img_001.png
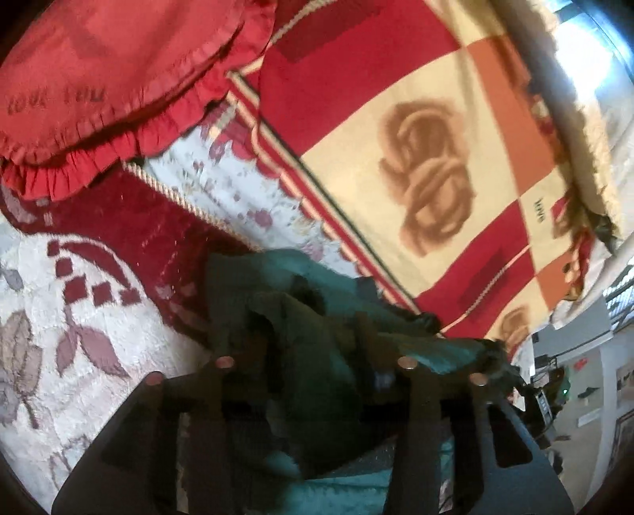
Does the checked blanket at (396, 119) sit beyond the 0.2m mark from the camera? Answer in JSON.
{"result": true}

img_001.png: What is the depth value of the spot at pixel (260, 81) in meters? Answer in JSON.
{"result_m": 0.201}

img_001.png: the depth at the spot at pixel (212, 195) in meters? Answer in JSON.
{"result_m": 0.256}

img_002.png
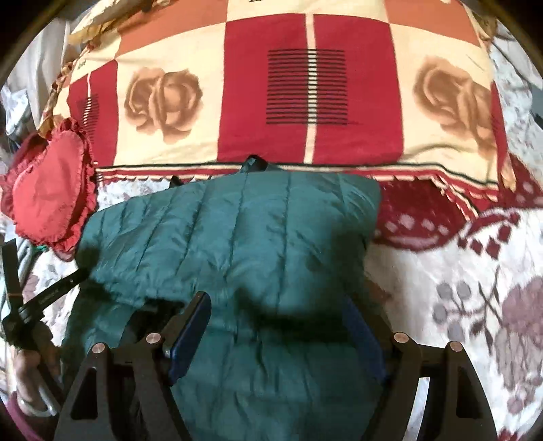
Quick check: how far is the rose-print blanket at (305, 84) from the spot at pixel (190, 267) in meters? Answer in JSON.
{"result_m": 0.290}

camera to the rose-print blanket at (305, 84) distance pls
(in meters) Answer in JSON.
{"result_m": 0.244}

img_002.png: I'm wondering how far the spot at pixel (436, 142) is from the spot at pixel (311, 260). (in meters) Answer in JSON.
{"result_m": 0.271}

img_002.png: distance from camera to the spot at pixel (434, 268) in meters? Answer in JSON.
{"result_m": 0.191}

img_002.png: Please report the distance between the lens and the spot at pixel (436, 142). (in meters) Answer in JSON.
{"result_m": 0.215}

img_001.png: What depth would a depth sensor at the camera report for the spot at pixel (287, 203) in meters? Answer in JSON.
{"result_m": 0.271}

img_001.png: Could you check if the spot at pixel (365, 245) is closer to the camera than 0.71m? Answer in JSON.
{"result": true}

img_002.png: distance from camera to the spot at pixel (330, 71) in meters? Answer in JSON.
{"result_m": 0.226}

